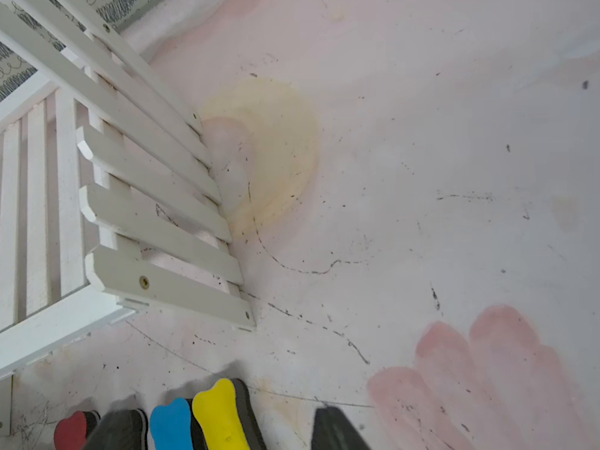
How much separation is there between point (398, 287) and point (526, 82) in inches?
6.16

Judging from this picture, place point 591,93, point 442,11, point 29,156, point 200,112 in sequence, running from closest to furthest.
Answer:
point 29,156, point 591,93, point 442,11, point 200,112

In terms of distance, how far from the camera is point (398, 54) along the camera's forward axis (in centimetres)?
34.5

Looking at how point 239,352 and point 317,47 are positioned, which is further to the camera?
point 317,47

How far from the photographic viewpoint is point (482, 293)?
0.912 feet

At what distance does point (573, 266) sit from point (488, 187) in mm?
61

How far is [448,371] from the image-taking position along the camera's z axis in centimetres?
27.1

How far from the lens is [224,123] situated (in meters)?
0.387

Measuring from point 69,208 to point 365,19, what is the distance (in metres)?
0.290

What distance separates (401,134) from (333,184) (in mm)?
60

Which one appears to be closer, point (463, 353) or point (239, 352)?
point (463, 353)

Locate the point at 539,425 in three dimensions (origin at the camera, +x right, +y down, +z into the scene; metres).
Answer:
(0.123, 0.099, 0.252)

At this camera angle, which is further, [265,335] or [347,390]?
[265,335]

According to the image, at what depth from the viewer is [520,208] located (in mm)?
285

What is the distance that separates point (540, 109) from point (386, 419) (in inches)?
8.33

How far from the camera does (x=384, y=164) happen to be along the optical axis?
0.322 m

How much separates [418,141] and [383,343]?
138 millimetres

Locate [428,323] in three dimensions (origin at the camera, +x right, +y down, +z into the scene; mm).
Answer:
(77, 57, 282)

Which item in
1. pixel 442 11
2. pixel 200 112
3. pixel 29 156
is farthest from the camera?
pixel 200 112

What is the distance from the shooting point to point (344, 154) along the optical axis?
13.19 inches

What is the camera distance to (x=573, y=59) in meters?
0.301

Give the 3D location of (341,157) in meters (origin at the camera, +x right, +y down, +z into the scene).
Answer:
(0.030, -0.052, 0.335)

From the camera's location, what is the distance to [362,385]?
28.3 centimetres
